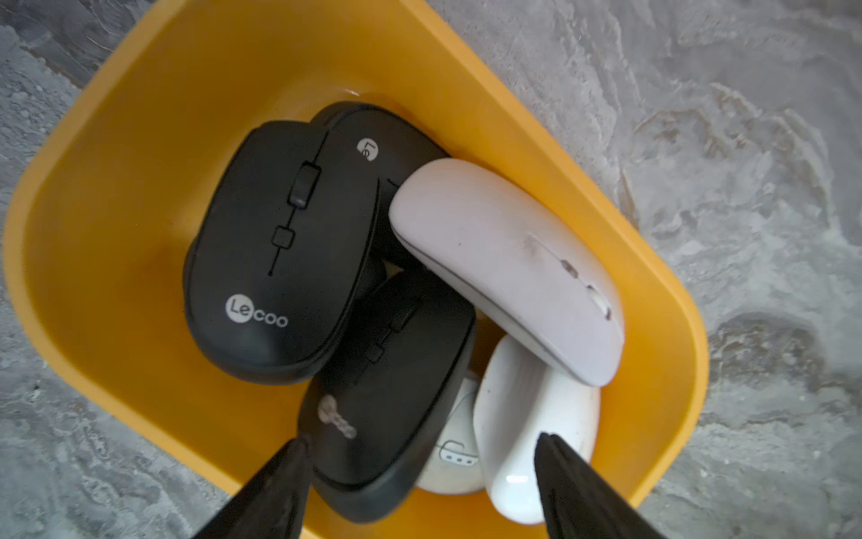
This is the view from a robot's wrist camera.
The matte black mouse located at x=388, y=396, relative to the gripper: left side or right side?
Left

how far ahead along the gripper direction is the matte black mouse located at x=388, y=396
1.8 cm

